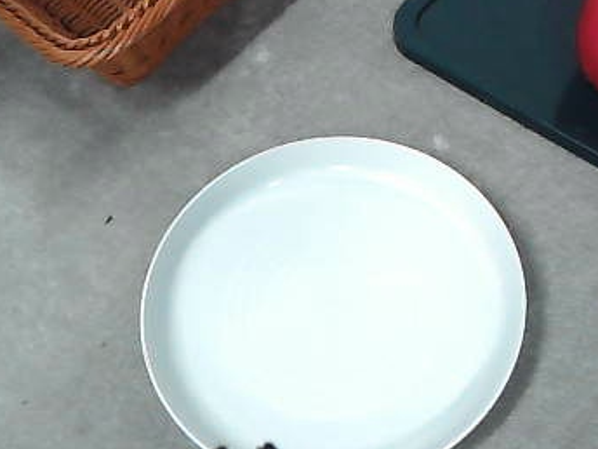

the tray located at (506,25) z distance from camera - 18.1in
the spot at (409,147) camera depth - 17.2in
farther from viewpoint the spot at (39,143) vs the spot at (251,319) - the spot at (39,143)
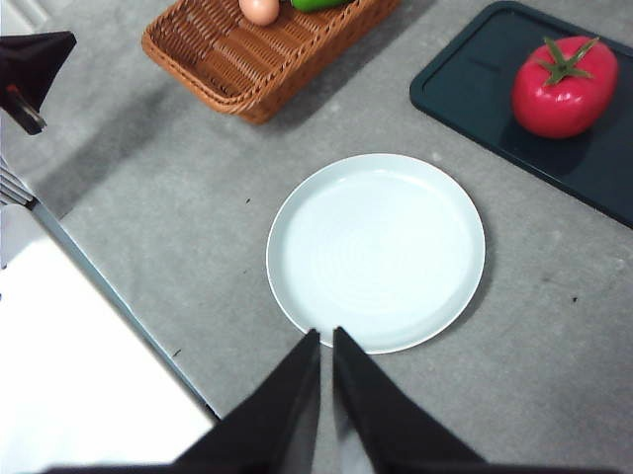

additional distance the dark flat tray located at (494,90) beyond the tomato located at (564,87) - 3.3in
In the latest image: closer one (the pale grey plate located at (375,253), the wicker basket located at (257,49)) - the pale grey plate
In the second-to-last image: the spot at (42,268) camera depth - 17.1in
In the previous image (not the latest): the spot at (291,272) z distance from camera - 15.9in
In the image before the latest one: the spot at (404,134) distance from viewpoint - 17.3in
